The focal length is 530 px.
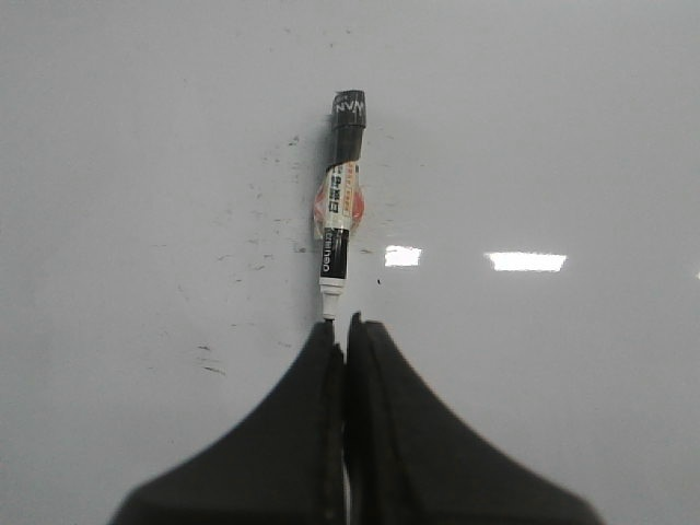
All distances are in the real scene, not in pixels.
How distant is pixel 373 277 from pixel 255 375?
92mm

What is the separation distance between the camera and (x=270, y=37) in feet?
1.107

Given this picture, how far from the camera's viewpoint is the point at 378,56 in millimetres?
337

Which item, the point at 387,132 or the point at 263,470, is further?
the point at 387,132

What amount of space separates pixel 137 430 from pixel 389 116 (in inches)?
9.56

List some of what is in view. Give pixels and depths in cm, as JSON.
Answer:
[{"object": "whiteboard", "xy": [132, 163], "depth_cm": 33.1}, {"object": "black-and-white marker", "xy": [340, 207], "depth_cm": 30.2}]

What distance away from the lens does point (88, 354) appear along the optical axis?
0.323 metres

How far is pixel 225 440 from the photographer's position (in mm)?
69

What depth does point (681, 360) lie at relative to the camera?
1.052 feet

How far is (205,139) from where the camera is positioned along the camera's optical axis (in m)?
0.332

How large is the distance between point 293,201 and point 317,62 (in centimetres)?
8.9

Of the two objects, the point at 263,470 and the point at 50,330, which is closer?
the point at 263,470

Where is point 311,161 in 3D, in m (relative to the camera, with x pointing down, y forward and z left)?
(-0.048, 0.331, 0.025)

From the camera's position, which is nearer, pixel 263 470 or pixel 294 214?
pixel 263 470

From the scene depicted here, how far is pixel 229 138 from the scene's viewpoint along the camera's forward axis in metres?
0.332

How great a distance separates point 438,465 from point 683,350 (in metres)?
0.320

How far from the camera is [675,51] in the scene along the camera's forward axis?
337mm

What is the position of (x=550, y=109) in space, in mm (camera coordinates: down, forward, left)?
(-79, 334, -124)
